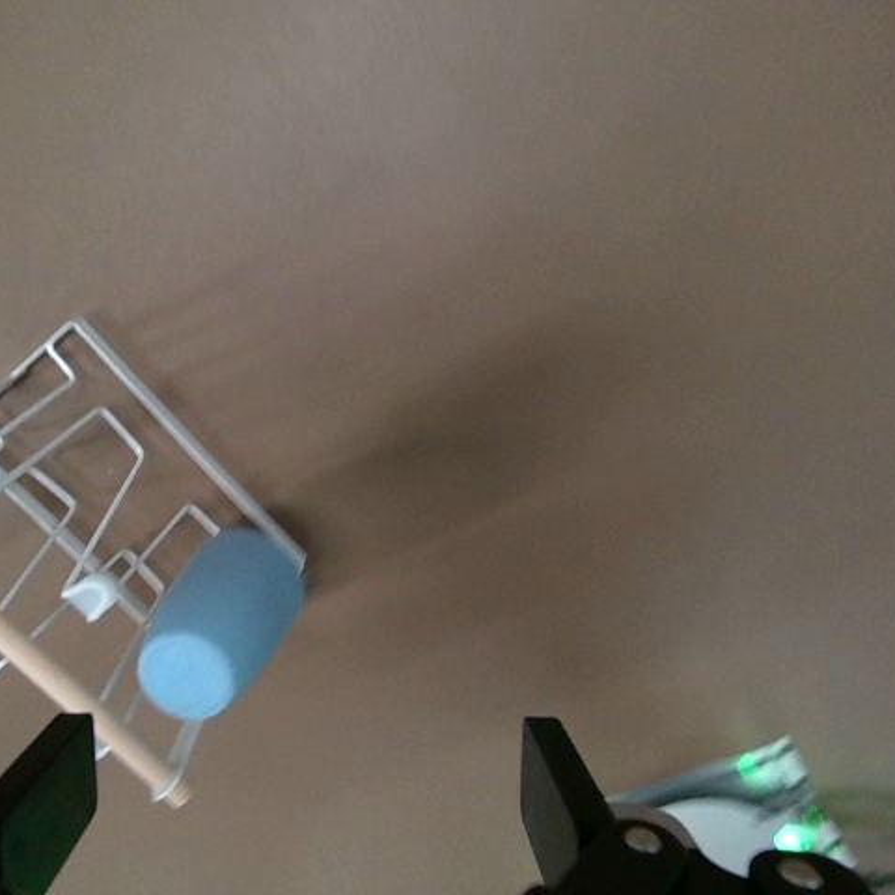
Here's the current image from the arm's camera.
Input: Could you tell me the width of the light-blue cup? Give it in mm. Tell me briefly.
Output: Width-wise, the light-blue cup comes in at 70 mm.
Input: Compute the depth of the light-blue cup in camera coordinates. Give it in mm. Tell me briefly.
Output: The depth at the light-blue cup is 401 mm.
